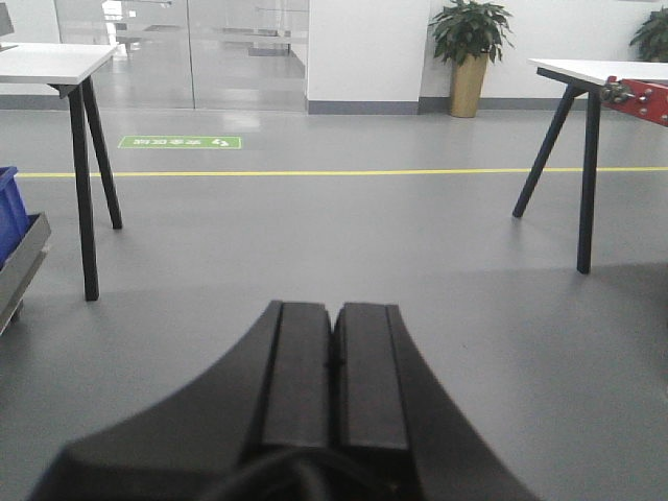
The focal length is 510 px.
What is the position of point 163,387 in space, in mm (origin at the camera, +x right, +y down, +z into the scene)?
(-415, 428, 1369)

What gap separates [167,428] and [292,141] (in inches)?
142.10

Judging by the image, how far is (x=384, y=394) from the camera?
9.1cm

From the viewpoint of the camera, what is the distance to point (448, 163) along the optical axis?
3316 mm

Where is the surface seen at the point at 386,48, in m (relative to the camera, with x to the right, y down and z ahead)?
(0.547, -1.473, 4.317)

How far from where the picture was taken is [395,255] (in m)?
2.117

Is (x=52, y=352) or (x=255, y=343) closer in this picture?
(x=255, y=343)

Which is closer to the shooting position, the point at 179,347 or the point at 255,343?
the point at 255,343

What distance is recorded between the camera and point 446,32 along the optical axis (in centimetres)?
428.1

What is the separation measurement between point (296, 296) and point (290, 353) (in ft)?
5.600

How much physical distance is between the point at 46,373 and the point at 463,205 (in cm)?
200.6

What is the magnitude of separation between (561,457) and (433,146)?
8.869 ft

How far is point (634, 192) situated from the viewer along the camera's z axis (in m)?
2.923

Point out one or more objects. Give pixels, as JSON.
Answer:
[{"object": "blue bin", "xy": [9, 204]}]

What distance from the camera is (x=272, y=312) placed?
4.66 inches

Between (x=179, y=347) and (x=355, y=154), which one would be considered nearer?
(x=179, y=347)

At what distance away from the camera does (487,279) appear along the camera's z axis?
1979mm

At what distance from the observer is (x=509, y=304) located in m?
1.827
